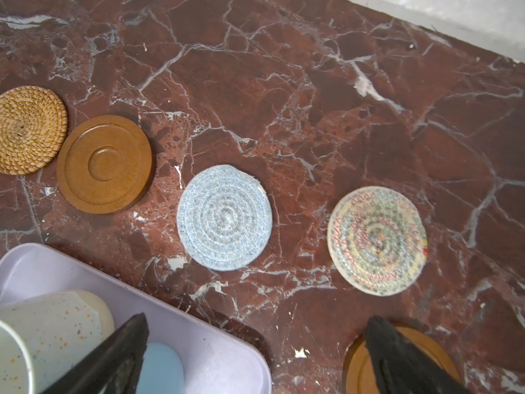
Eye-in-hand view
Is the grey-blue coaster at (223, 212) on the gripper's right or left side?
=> left
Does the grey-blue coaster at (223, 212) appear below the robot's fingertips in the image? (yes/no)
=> no
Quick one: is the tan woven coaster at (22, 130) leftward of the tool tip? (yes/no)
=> yes
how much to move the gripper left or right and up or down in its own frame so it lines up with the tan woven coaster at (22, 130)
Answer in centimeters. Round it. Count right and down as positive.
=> [-28, -4]
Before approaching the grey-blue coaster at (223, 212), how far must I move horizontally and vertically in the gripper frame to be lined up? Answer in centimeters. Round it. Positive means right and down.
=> [-3, 4]
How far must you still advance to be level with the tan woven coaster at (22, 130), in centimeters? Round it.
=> 22
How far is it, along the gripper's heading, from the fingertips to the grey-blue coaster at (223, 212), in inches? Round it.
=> 6
